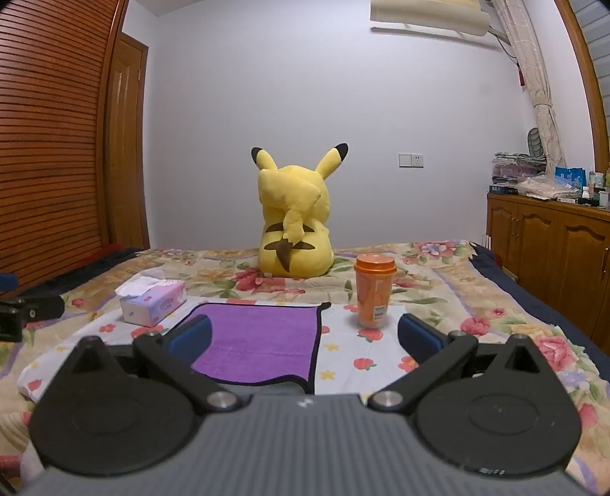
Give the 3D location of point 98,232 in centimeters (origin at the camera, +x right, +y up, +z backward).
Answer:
(-84.4, 7.6, -91.6)

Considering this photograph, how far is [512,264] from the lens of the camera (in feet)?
4.57

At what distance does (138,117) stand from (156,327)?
195.0 centimetres

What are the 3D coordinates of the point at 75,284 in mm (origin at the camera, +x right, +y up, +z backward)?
(-728, -104, -661)

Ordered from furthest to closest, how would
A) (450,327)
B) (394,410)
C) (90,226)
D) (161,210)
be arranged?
(161,210) → (90,226) → (450,327) → (394,410)

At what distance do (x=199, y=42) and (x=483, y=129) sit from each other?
7.238 feet

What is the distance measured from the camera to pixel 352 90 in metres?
1.63

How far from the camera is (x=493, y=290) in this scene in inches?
26.42

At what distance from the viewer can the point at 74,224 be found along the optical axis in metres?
0.78

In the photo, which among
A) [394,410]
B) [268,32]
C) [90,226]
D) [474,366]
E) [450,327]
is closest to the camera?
[394,410]

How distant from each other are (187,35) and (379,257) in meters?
2.31

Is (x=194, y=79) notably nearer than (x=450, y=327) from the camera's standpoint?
No

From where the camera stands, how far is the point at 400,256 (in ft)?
3.34

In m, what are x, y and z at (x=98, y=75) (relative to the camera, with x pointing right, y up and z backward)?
(-0.873, 0.733, -0.757)

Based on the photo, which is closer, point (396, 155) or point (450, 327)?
point (450, 327)

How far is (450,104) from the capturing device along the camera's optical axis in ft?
5.14

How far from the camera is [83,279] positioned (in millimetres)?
704

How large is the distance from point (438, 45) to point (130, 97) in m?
2.29

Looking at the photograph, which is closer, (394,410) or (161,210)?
(394,410)

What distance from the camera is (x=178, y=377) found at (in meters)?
0.06

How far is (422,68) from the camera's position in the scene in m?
1.53

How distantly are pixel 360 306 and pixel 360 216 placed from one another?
1357 mm

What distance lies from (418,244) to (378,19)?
1587 millimetres
